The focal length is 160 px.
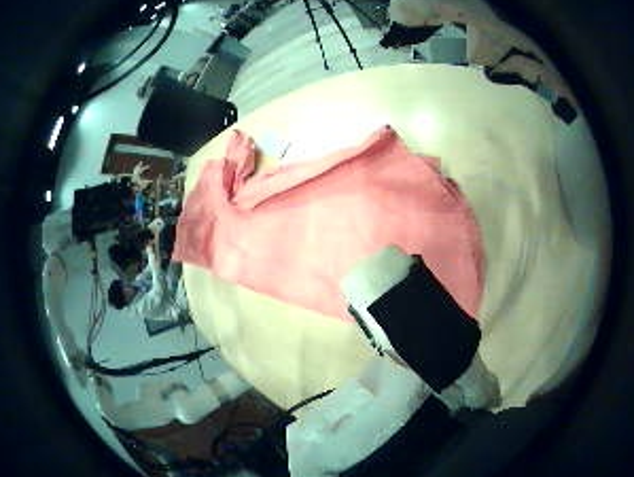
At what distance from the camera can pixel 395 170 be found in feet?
0.461

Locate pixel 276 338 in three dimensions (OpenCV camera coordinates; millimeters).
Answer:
(-80, 199, 282)

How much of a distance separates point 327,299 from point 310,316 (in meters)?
0.059

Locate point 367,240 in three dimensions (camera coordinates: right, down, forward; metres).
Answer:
(0.059, 0.002, 0.180)

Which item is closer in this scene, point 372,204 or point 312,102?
point 372,204

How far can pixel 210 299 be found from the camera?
0.440 meters

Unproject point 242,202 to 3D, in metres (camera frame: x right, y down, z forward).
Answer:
(-0.132, -0.064, 0.266)

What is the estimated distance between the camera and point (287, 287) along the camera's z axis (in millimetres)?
228

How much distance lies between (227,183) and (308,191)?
0.195 meters

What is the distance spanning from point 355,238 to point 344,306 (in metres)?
0.086

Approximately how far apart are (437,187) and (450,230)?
0.047m

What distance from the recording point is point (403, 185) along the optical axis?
0.140 metres

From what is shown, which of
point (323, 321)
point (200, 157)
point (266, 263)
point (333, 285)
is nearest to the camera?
point (333, 285)

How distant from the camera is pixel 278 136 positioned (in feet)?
0.839

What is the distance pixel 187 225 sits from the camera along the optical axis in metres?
0.327

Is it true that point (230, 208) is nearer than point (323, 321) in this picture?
No

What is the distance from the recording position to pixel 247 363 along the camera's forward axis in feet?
1.203

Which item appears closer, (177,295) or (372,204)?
(372,204)

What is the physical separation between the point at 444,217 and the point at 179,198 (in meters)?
3.172

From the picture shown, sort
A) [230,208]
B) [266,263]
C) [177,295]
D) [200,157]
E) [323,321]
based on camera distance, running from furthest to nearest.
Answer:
[177,295]
[200,157]
[230,208]
[266,263]
[323,321]

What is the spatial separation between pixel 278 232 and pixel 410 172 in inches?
7.54

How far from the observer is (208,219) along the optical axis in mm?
329

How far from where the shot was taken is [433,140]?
0.449ft
